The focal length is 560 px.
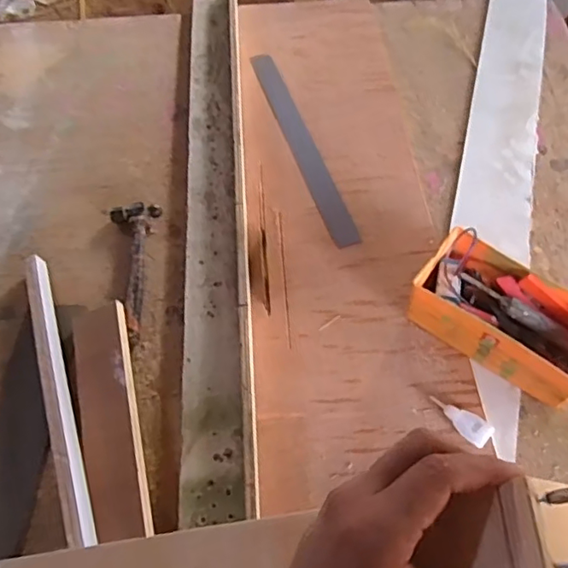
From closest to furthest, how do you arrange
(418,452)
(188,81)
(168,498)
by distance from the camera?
(418,452), (168,498), (188,81)

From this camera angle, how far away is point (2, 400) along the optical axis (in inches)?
28.96

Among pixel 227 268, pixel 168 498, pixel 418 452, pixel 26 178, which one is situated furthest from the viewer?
pixel 26 178

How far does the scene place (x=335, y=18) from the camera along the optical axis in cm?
122.3

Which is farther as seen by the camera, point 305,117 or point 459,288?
point 305,117

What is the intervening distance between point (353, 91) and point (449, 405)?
0.662 m

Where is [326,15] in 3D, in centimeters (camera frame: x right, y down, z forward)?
(9.4, -56.9, 122.3)

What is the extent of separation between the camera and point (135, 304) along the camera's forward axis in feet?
2.644

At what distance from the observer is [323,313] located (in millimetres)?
801

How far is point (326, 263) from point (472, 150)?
0.346 metres

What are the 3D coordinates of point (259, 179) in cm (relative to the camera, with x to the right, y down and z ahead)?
(-3.9, -17.2, 94.9)

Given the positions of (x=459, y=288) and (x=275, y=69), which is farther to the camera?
(x=275, y=69)

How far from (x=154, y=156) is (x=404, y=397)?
23.65 inches

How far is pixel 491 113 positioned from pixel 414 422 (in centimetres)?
61.5

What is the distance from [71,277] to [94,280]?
3.6cm

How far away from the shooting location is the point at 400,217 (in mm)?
886

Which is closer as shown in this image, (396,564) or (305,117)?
(396,564)

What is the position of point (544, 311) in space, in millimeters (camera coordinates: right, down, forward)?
(345, 36, 724)

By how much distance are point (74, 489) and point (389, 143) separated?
0.723 m

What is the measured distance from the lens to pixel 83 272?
862 millimetres

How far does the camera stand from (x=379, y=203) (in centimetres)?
90.3

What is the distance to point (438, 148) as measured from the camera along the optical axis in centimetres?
97.4

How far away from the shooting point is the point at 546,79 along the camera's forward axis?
1.056m
